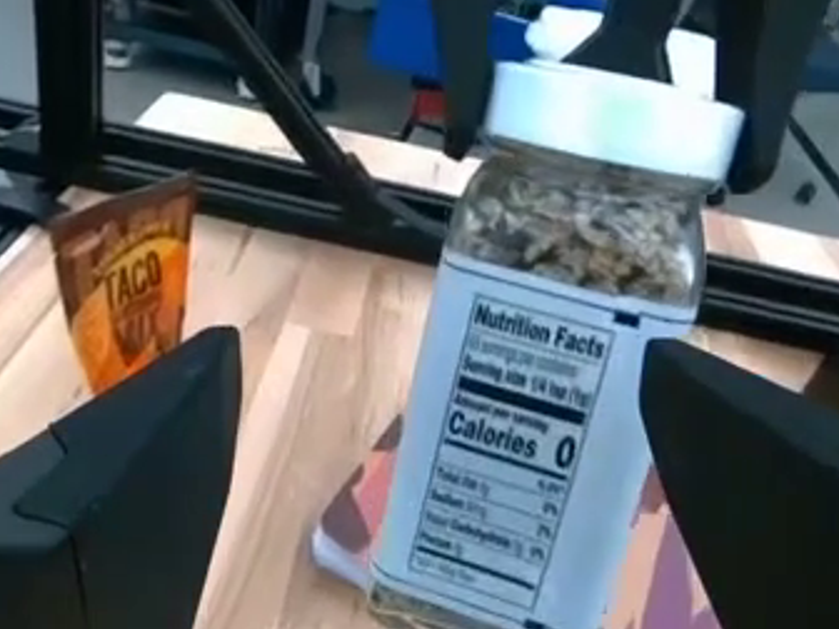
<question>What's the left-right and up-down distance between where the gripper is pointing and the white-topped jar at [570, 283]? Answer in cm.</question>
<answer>2.1 cm right / 0.3 cm up.</answer>
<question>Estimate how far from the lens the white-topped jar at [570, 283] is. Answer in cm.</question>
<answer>12.8 cm.</answer>
